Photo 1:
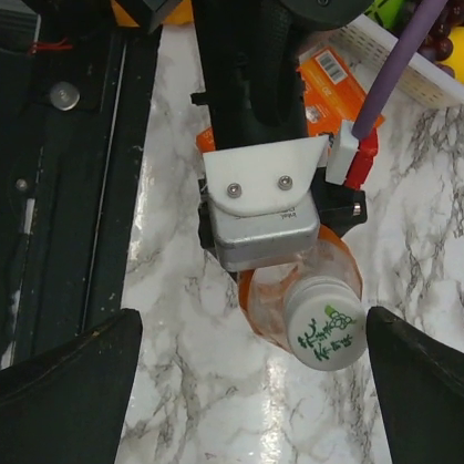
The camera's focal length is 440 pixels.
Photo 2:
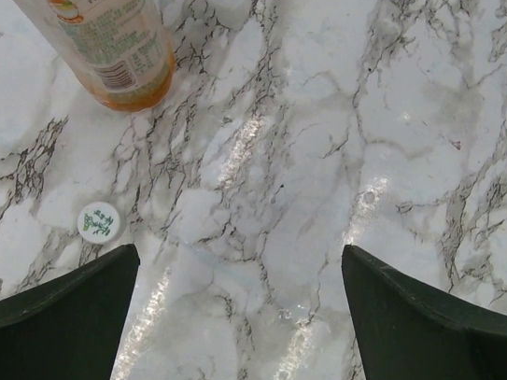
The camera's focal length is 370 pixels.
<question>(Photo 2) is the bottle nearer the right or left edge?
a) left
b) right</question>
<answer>a) left</answer>
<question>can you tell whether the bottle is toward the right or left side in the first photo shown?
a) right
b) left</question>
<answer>a) right</answer>
